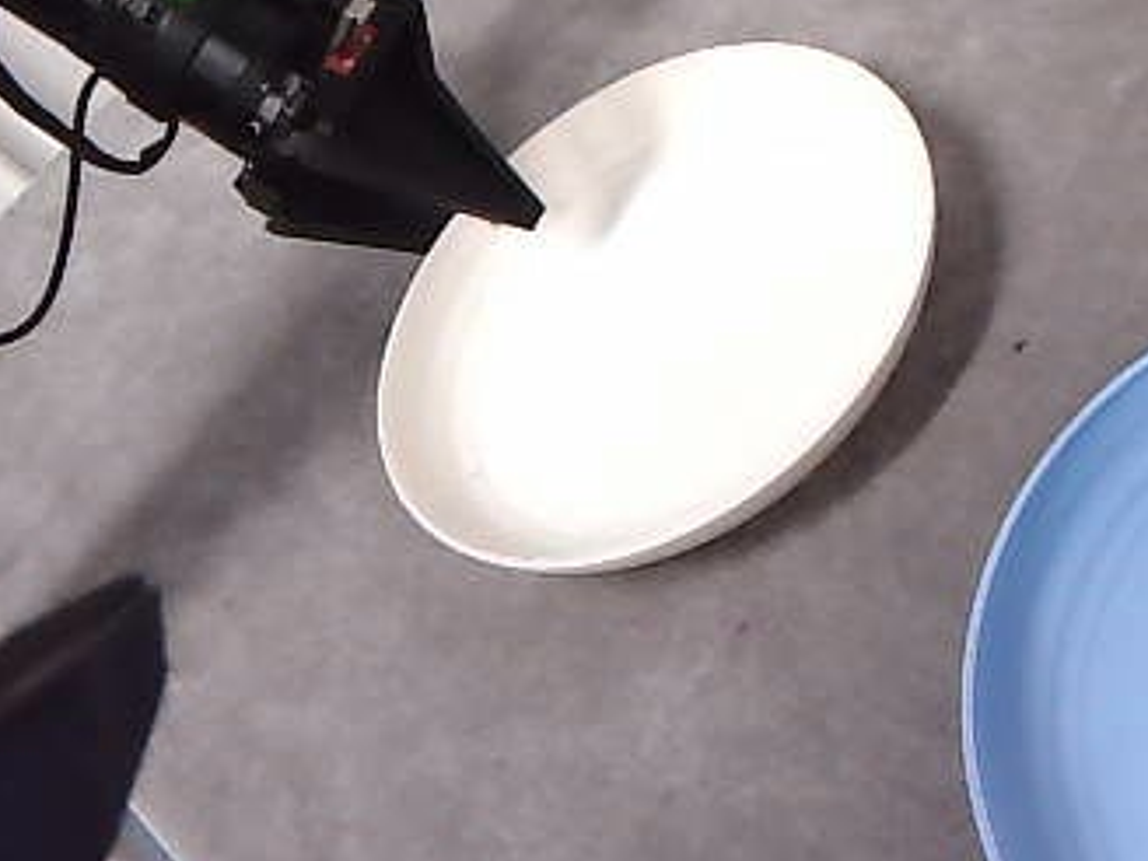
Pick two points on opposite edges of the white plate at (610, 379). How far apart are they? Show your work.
Actual span ≈ 19.1 cm
Edge pixels: (438, 534), (883, 89)
Apparent span = √((883 − 438)² + (534 − 89)²) = 629 px
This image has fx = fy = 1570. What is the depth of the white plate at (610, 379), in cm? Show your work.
Depth = focal length × actual span / apparent span = 1570 × 19.1 / 629 = 47.7 cm
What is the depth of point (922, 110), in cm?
51.5
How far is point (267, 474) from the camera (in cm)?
56.8
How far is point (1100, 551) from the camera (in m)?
0.38
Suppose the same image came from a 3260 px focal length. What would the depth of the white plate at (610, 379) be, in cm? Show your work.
Depth = focal length × actual span / apparent span = 3260 × 19.1 / 629 = 99.0 cm
